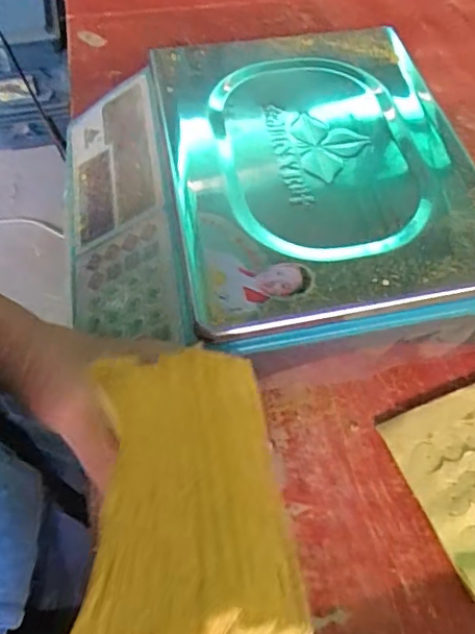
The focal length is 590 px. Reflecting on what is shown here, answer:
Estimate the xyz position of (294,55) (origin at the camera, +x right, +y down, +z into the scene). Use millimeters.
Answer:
(51, -231, 506)

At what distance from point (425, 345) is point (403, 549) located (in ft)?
0.478

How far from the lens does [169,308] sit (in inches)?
15.89

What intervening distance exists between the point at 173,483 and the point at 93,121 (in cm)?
38.9

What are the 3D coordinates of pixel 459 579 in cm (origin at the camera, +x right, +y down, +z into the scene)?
(14.2, 16.5, 37.9)

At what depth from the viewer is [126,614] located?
22.2 cm

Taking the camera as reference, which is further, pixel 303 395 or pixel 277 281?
pixel 303 395

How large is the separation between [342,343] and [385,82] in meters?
0.248

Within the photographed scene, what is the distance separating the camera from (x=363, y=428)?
0.437m

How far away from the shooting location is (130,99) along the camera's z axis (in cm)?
51.3

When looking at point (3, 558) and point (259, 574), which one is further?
point (3, 558)

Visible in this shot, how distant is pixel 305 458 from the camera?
0.426 m

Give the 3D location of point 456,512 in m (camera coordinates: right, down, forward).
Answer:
(0.148, 0.130, 0.397)

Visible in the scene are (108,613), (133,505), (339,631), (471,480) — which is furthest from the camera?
(471,480)

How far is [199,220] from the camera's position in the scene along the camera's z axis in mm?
410

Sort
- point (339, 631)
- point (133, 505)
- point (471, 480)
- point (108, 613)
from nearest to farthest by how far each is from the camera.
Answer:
point (108, 613) → point (133, 505) → point (339, 631) → point (471, 480)

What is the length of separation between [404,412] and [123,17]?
0.566 metres

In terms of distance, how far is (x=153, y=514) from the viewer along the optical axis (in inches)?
9.72

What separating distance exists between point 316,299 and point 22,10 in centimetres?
123.2

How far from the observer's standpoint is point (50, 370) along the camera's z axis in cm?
32.8

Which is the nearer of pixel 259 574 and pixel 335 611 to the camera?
pixel 259 574

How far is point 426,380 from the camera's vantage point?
1.493 feet

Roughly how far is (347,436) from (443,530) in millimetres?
88
